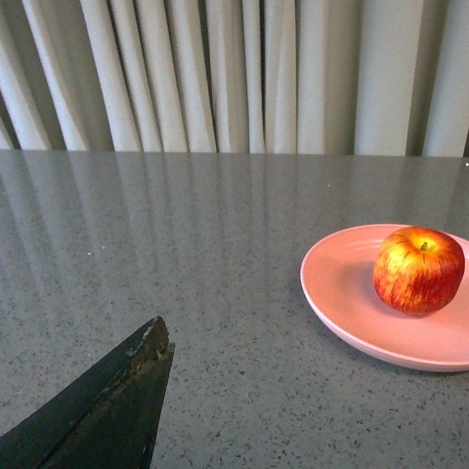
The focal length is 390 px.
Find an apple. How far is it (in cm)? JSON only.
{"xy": [418, 270], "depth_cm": 29.2}
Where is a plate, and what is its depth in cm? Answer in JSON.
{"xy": [349, 308], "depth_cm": 33.8}
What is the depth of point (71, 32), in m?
0.639
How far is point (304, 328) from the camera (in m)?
0.320
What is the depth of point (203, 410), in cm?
25.1
